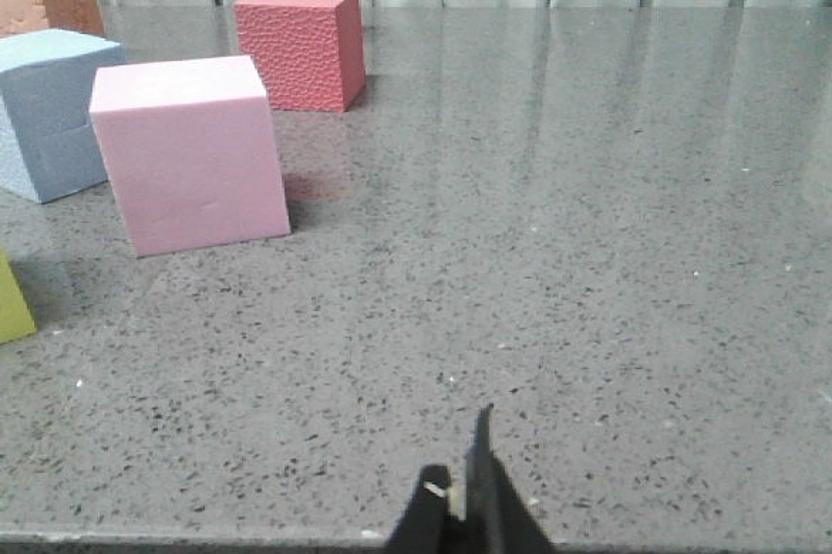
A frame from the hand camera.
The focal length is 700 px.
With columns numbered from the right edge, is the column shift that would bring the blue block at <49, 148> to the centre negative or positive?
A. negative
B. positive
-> A.
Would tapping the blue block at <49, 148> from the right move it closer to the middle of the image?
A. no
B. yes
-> A.
